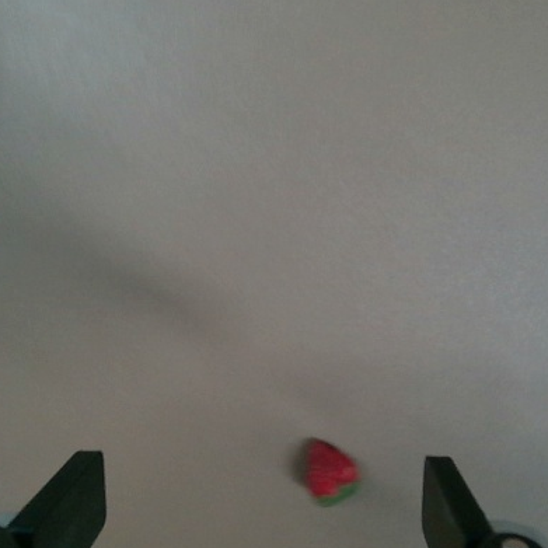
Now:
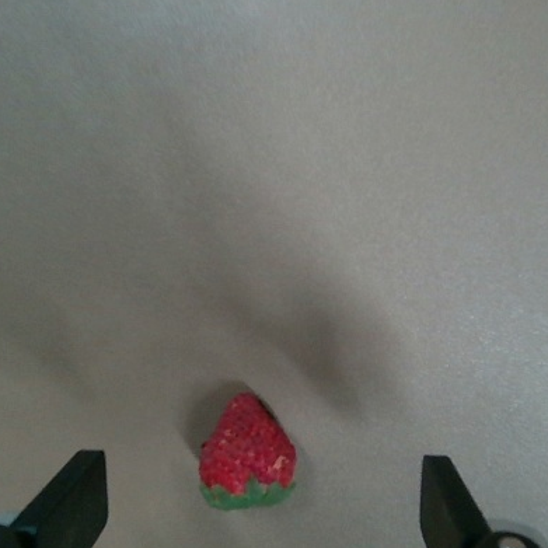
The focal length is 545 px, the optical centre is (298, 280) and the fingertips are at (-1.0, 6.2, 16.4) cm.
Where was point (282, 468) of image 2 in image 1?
[349, 474]
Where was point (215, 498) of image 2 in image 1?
[322, 501]
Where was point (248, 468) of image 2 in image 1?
[332, 479]
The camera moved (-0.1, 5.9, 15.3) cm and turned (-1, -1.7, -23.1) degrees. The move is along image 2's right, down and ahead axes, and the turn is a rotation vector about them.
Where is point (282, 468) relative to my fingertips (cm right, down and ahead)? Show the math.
Same point in image 1: (349, 474)
Lens distortion: small, but the point shifts too little to triangulate reliably
Depth ≈ 17.5 cm
Right of the camera = (x − centre x) × depth ÷ focal length = (282 − 298) × 17.5 ÷ 545 = -0.5 cm
Down from the camera = (y − centre y) × depth ÷ focal length = (468 − 280) × 17.5 ÷ 545 = 6.0 cm
Offset = (right, down, depth) − fingertips = (-0.5, 6.0, 17.5) − (-1.0, 6.2, 16.4) = (0.5, -0.2, 1.1) cm
Between the fingers? maybe
